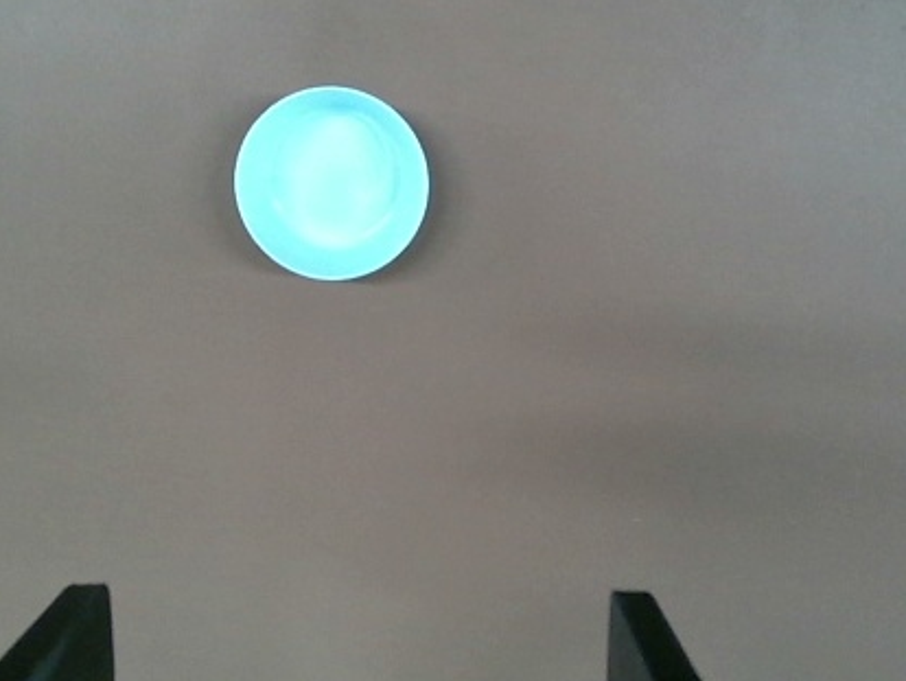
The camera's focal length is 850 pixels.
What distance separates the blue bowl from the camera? It's about 0.565 m away.
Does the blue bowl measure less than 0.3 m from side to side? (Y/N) Y
